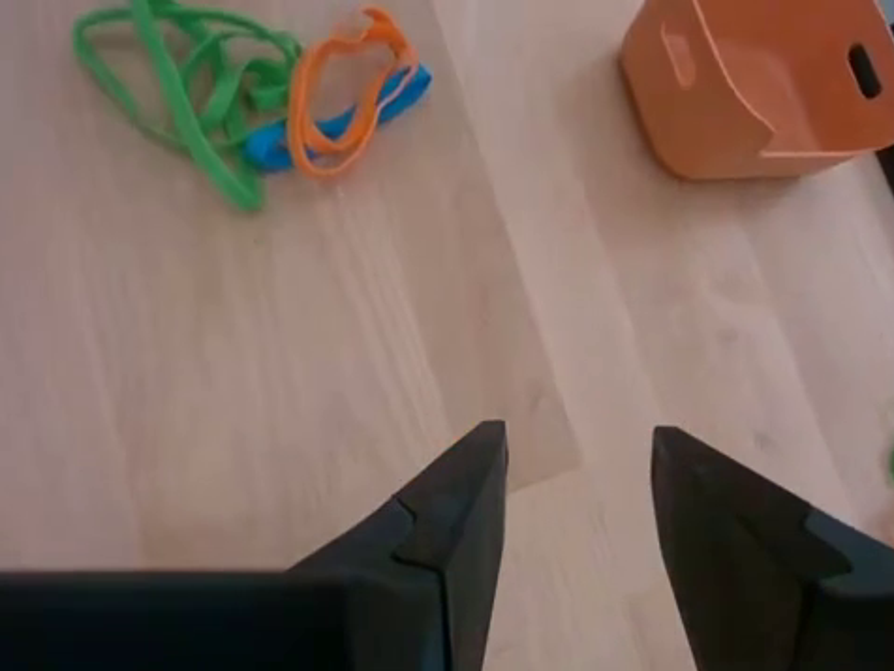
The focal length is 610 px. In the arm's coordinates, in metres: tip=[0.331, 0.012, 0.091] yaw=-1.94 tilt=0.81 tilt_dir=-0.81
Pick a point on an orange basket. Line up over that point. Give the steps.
Orange basket: at (772, 85)
Where the gripper would land: (427, 498)
Offset right in the image ≈ 0.197 m
Offset up in the image ≈ 0.248 m
Image right, in the arm's axes = (cos(yaw), sin(yaw)) = (cos(-1.94), sin(-1.94)) = (-0.361, -0.933)
Image up, in the arm's axes = (-sin(yaw), cos(yaw)) = (0.933, -0.361)
Move = offset right × image right + offset up × image up = 0.197 × (-0.361, -0.933) + 0.248 × (0.933, -0.361) = (0.160, -0.273) m
New position = tip + move = (0.331, 0.012) + (0.160, -0.273) = (0.491, -0.261) m
Distance to move = √(0.160² + (-0.273)²) = 0.316 m
Lined up before moving (within 0.02 m)? 0.316 ≥ 0.02, so no
